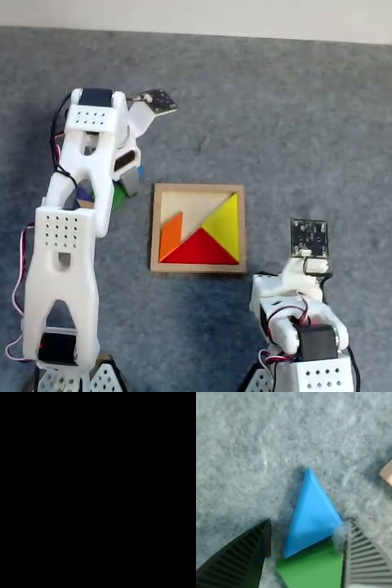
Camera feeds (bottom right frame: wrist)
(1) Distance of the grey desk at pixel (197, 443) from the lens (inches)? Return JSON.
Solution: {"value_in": 3.9}
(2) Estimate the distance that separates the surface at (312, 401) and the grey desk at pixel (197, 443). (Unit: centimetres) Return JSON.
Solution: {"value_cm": 5.2}
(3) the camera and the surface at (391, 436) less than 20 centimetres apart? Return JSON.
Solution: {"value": true}
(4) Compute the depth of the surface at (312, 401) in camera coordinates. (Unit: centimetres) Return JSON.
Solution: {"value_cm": 9.3}
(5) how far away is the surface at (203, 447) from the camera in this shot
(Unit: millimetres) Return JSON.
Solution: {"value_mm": 100}
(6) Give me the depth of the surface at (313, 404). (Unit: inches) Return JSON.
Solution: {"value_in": 3.7}
